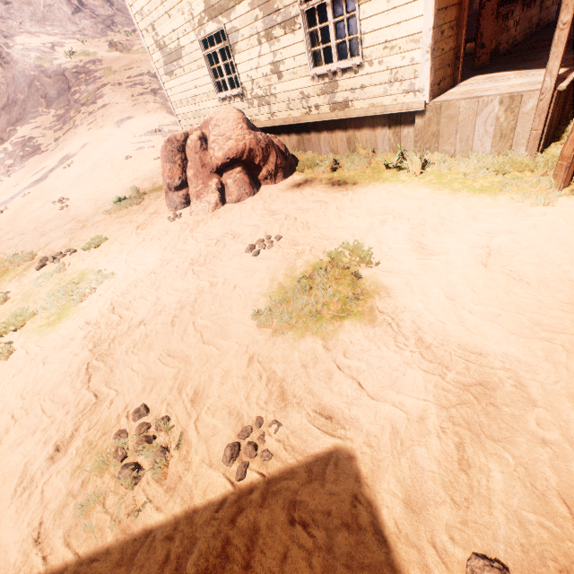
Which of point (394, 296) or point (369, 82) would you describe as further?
point (369, 82)

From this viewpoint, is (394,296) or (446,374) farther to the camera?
(394,296)

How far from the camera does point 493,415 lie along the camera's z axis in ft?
6.81

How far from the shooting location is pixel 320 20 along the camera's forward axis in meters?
12.8

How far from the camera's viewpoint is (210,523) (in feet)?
6.54

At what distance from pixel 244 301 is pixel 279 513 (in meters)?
2.37

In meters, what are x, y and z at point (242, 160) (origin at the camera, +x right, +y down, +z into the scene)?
(-1.04, -2.98, 6.74)

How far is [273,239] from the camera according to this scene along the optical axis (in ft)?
16.3

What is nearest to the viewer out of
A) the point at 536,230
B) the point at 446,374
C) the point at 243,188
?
the point at 446,374

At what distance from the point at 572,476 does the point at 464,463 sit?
0.57 m

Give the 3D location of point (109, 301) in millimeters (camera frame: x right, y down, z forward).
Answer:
(-2898, 242, 4695)

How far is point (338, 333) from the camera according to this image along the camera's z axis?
118 inches

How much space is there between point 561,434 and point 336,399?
1494 mm

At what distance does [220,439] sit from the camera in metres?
2.44

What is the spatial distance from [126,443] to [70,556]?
2.45 ft

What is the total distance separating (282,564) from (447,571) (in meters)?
0.92

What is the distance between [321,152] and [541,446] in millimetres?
7770

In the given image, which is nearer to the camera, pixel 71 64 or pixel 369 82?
pixel 369 82

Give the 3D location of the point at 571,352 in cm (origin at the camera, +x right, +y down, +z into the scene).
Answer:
(227, 52, 228)

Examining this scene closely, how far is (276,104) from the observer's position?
25.9ft

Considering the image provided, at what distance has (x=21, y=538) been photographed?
7.30 ft

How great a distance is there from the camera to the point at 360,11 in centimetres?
534

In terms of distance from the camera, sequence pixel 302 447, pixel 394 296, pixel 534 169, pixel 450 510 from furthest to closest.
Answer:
pixel 534 169 → pixel 394 296 → pixel 302 447 → pixel 450 510
